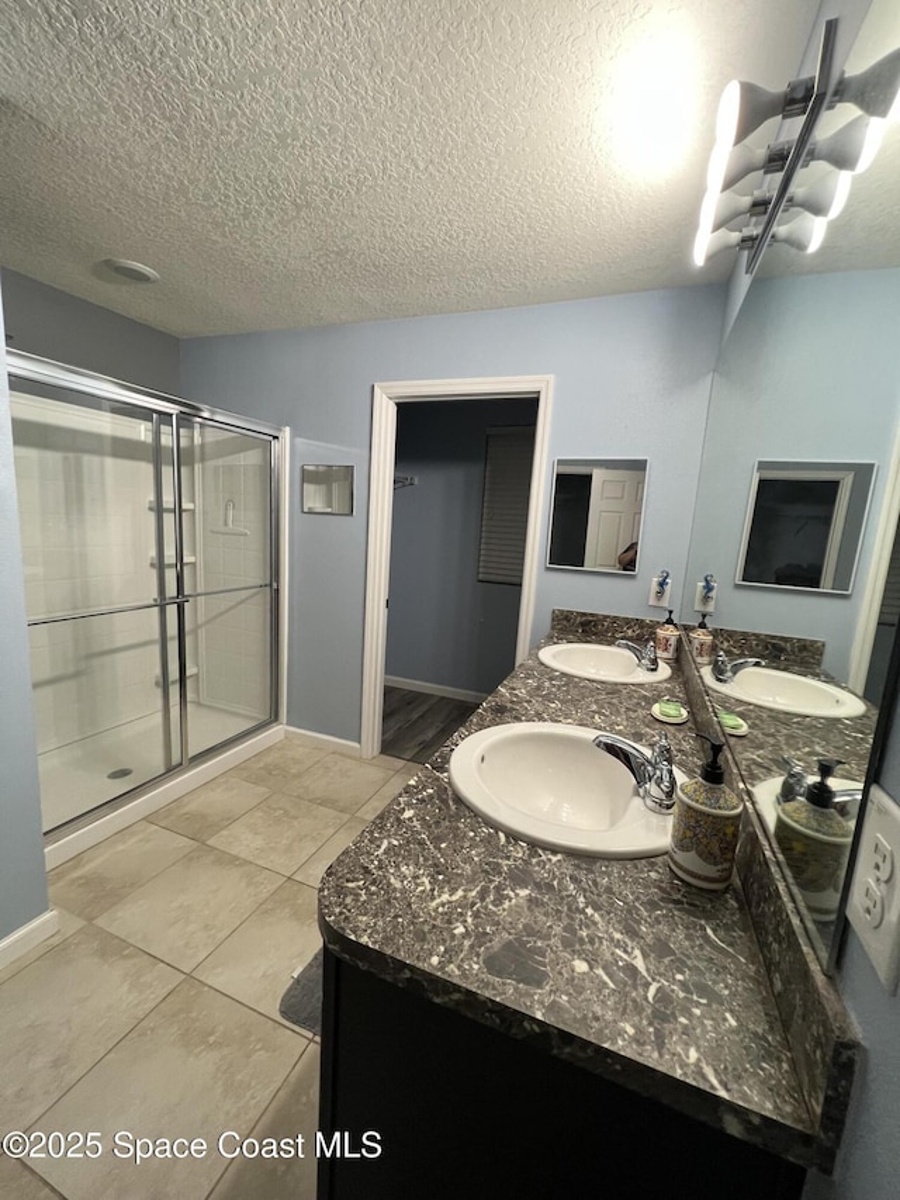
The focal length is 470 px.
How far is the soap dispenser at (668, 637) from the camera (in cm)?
172.0
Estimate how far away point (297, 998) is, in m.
1.308
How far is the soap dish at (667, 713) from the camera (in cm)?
120.5
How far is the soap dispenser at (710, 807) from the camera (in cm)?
64.1
